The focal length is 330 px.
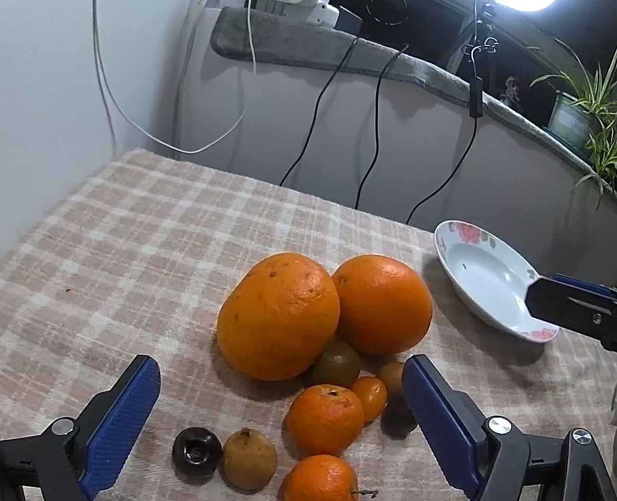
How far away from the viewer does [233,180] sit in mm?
346

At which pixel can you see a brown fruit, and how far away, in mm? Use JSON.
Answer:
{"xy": [248, 459], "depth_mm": 120}

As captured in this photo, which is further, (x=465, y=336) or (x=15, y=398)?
(x=465, y=336)

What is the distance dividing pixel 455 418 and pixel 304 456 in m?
0.104

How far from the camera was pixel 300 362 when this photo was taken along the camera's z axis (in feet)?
0.515

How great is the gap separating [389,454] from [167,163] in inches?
13.71

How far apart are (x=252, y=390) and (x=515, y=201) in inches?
23.44

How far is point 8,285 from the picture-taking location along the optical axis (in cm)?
15.7

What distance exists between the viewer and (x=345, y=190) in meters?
0.559

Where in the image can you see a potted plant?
(580,110)

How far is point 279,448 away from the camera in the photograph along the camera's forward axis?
5.79 inches

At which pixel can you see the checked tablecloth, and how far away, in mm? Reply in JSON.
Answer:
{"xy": [86, 260], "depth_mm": 201}

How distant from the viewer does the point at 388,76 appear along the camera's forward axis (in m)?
0.427

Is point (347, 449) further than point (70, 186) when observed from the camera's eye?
No

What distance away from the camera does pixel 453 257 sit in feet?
1.087

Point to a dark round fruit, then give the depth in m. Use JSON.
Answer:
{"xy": [197, 453], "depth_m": 0.116}

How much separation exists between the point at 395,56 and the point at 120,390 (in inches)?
19.53

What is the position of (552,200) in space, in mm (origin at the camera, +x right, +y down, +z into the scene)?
(499, -109, 524)

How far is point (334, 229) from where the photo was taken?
12.69 inches

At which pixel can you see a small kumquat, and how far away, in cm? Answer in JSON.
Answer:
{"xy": [370, 397], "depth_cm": 16.8}

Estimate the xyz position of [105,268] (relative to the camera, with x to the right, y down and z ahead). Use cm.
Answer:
(-14.6, 1.2, 20.3)

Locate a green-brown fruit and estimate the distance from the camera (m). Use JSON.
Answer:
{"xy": [335, 365], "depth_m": 0.176}

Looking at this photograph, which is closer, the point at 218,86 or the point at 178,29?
the point at 178,29
